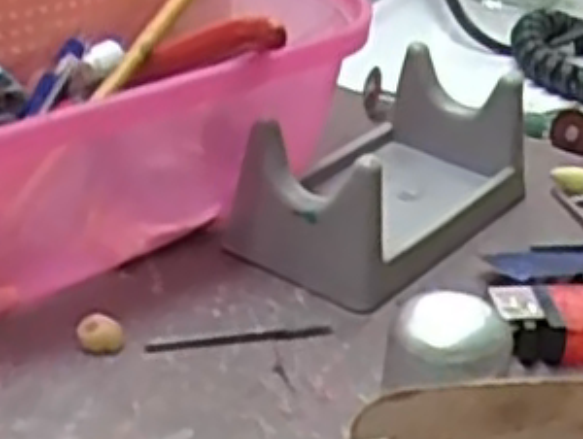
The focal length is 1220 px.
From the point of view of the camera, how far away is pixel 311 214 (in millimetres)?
337

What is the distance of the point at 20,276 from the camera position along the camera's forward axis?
342 millimetres

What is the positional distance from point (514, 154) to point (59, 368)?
0.165m

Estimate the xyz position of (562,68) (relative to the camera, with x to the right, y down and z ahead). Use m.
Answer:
(0.108, -0.060, 0.479)

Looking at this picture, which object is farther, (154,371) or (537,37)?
(537,37)

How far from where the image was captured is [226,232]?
1.183 feet

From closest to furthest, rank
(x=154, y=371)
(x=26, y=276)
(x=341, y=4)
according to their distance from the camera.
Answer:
(x=154, y=371)
(x=26, y=276)
(x=341, y=4)

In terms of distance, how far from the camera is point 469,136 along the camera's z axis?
40.1 centimetres

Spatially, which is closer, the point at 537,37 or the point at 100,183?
the point at 100,183

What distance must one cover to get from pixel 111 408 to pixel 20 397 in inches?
0.85

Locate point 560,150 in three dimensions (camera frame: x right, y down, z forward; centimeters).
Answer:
(9.5, -2.4, 42.7)

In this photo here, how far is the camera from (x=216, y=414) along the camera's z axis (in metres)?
0.298

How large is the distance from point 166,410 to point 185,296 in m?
0.049

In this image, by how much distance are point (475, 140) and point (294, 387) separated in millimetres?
130

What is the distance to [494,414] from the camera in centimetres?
20.4

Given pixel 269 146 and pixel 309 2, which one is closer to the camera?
pixel 269 146

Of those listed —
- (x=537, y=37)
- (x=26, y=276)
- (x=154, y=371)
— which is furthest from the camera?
(x=537, y=37)

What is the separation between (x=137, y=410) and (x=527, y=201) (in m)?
0.166

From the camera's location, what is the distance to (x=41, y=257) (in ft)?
1.137

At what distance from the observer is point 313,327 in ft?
1.071

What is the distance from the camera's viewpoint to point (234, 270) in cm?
35.4

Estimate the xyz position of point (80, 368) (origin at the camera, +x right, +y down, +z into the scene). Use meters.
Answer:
(-0.051, 0.036, 0.309)
